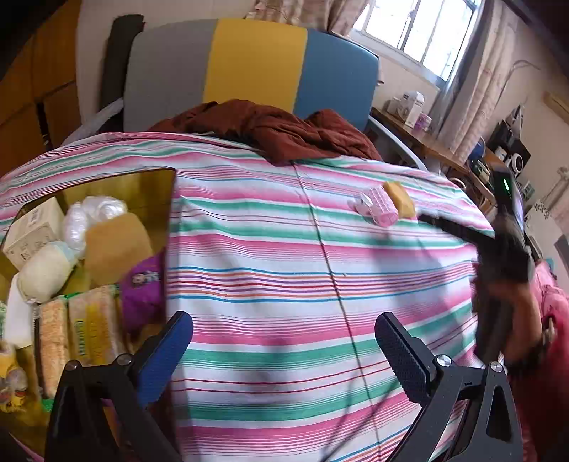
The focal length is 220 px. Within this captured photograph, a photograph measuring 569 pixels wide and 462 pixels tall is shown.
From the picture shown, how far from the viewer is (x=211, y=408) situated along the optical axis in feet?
0.40

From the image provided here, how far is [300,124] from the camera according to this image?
363 millimetres

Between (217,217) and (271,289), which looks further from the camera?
(217,217)

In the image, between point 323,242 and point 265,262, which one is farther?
point 323,242

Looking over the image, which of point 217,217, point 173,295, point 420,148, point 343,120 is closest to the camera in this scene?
point 173,295

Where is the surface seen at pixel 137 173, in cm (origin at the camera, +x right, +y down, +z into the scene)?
(-16.0, -8.3, 19.2)

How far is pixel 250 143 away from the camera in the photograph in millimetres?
357

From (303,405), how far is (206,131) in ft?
1.47

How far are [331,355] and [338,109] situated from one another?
0.98 m

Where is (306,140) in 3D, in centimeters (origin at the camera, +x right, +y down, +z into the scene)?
(4.5, -20.6, 37.8)

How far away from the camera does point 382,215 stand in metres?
0.29

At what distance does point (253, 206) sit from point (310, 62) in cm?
83.2

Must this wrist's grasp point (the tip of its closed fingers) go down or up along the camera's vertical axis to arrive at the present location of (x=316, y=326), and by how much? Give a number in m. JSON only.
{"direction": "down", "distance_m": 0.034}

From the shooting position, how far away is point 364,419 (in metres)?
0.13

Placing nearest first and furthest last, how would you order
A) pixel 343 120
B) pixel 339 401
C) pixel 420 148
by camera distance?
pixel 339 401, pixel 343 120, pixel 420 148

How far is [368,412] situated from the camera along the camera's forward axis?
0.449 feet

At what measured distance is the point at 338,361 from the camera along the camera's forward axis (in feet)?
0.54

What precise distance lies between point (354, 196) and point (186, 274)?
283 mm

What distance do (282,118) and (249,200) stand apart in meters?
0.20

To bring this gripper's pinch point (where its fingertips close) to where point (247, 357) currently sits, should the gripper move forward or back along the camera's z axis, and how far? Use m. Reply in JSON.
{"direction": "forward", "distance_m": 0.023}

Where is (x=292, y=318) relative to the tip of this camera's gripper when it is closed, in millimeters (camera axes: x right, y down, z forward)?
(9, 26, 53)

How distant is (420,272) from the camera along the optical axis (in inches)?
10.58

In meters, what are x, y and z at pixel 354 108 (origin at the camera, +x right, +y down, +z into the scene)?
(0.332, -0.648, 0.817)

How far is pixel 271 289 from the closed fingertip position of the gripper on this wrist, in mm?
69

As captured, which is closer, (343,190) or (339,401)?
(339,401)

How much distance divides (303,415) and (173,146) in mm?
421

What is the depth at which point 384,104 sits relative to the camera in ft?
3.55
